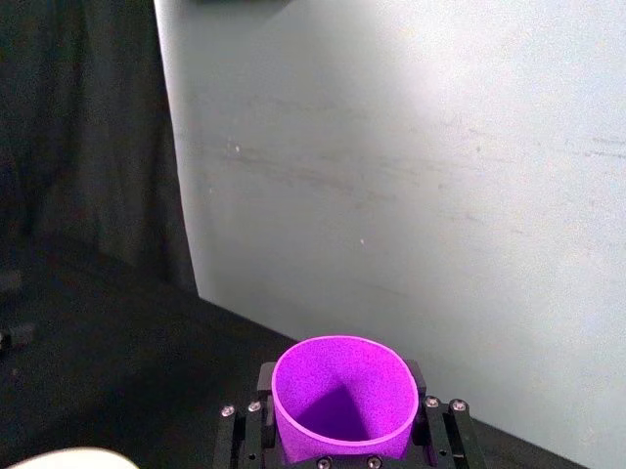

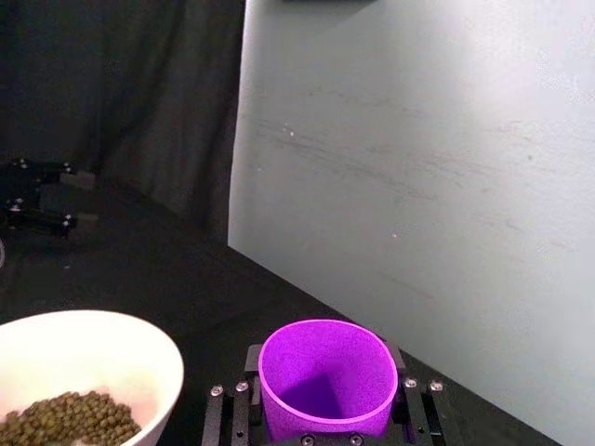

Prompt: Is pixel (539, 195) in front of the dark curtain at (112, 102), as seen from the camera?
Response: Yes.

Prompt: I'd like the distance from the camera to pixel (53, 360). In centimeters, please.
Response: About 25.5 cm.

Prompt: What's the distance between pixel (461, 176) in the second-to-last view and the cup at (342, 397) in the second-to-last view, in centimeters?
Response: About 55.3 cm.

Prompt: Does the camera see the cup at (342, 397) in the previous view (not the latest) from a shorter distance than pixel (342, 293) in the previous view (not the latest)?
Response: Yes.

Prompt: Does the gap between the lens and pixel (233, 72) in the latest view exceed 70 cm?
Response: Yes.

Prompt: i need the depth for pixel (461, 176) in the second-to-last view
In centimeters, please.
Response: About 63.4 cm.

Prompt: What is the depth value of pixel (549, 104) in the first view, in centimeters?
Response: About 54.6 cm.

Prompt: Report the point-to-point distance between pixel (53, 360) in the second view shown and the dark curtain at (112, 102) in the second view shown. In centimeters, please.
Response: About 71.2 cm.

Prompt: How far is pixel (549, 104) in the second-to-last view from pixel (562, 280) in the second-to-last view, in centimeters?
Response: About 27.1 cm.

